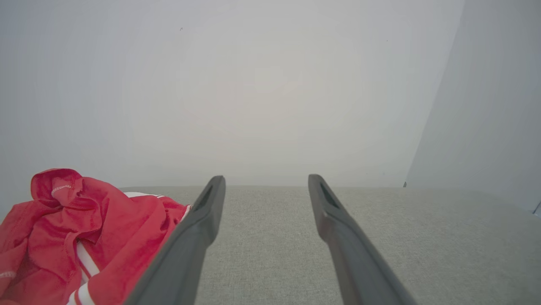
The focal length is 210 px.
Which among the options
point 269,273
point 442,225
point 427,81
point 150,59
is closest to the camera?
point 269,273

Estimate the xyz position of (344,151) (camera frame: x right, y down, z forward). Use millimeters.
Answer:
(247, 19, 684)

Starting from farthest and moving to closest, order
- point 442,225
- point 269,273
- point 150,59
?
point 150,59 > point 442,225 > point 269,273

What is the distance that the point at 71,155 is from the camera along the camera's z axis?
549mm

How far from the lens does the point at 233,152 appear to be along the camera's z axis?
0.621m

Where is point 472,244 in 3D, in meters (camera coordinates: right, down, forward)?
(0.313, 0.152, 0.300)

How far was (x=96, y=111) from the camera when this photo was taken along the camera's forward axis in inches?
20.39

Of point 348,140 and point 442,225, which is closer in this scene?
point 442,225

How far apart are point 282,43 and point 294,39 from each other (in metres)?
0.032

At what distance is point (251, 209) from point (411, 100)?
621 millimetres

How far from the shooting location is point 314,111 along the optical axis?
2.018ft

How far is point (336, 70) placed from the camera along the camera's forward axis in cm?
58.3

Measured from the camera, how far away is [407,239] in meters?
0.311

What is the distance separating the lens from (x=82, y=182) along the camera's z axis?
0.317 meters

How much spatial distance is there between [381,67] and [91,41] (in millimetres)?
756

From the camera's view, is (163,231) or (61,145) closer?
(163,231)

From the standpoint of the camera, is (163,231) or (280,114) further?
(280,114)

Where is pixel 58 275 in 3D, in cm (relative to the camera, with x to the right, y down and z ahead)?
(-22.8, 14.0, 20.6)

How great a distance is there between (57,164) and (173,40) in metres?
0.479

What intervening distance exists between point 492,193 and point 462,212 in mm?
202

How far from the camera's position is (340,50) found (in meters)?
0.562

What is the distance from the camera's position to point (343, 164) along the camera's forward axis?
70.3cm

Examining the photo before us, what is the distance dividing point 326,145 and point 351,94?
0.172 metres
